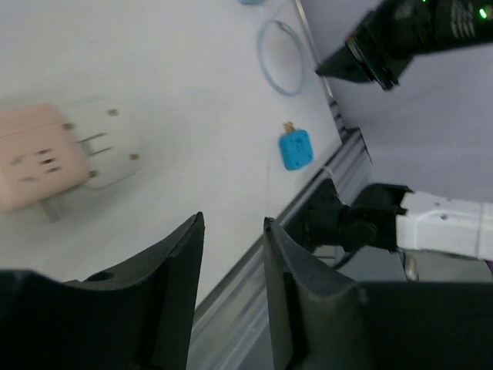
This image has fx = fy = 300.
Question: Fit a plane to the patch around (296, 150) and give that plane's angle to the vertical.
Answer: 89 deg.

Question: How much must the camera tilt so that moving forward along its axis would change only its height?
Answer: 46 deg.

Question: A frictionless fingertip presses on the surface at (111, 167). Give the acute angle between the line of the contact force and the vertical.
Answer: 9 deg.

